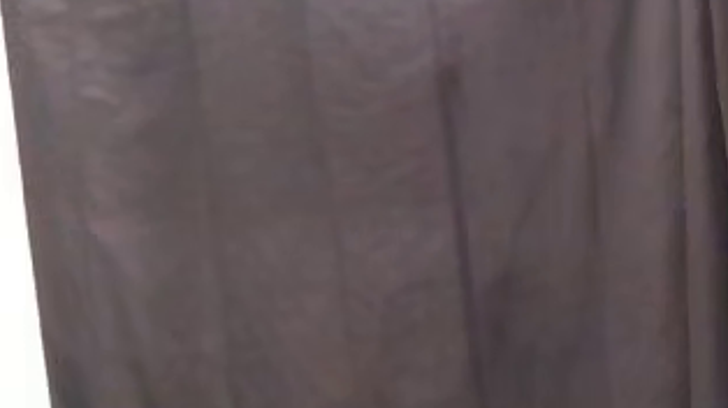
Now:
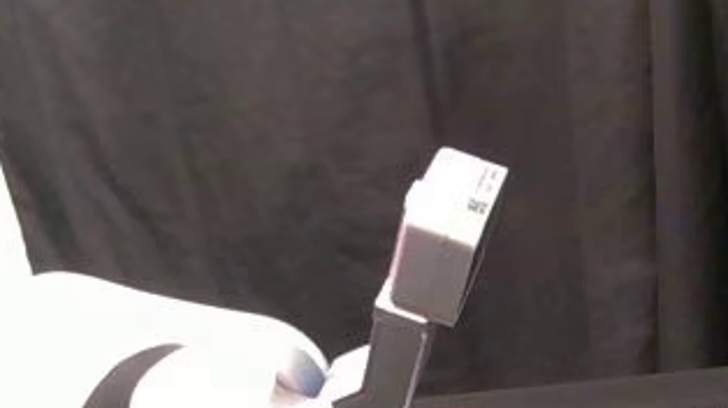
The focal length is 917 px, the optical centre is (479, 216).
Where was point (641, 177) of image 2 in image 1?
out of view
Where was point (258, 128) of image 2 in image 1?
[306, 376]
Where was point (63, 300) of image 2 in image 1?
out of view
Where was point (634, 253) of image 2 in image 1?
out of view
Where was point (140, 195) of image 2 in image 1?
out of view
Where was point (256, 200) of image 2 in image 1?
out of view
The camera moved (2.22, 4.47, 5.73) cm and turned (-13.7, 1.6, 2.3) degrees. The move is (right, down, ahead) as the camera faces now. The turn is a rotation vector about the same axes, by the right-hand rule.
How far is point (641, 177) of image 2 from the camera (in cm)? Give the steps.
Same point in image 1: out of view, so can't triangulate
Depth by eye: about 109.4 cm
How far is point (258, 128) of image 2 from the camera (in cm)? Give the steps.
Same point in image 1: (306, 376)
Lens distortion: small
With the camera's turn undone = (306, 376) rotated by (13.7, -1.6, -2.3) degrees = (284, 163)
Shift in y = 163 - 128 = 35 px
Pixels from centre = 163 - 216 = -53 px
Depth = (focal length * move down - pixels from centre * move ahead) / shift = (917 * 4.47 - (-53) * 5.73) / 35 = (4098.99 - (-303.69)) / 35 = 4402.68 / 35 = 125.8 cm
